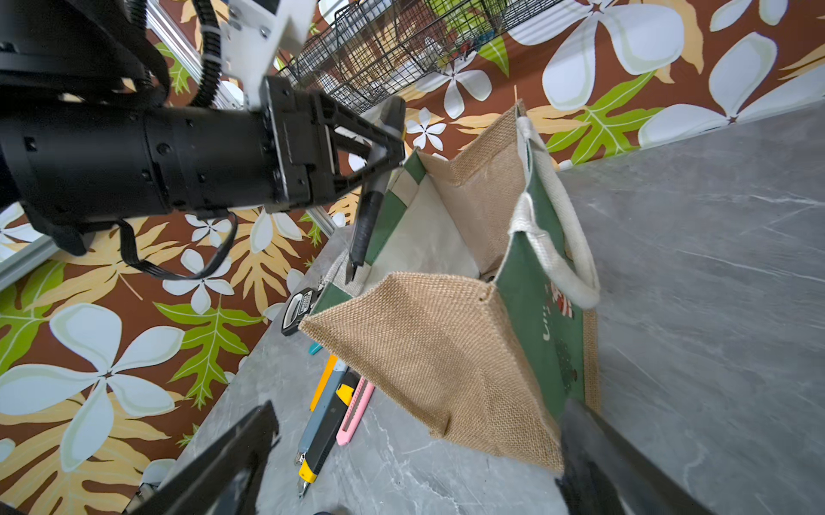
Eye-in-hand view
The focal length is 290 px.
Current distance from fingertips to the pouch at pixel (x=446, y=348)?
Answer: I estimate 0.144 m.
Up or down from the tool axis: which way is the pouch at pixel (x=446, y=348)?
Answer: Shift down.
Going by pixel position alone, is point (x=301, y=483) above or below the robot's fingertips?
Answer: In the picture, point (x=301, y=483) is below the robot's fingertips.
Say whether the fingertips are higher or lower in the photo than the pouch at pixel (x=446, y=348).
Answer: In the photo, the fingertips appear lower than the pouch at pixel (x=446, y=348).
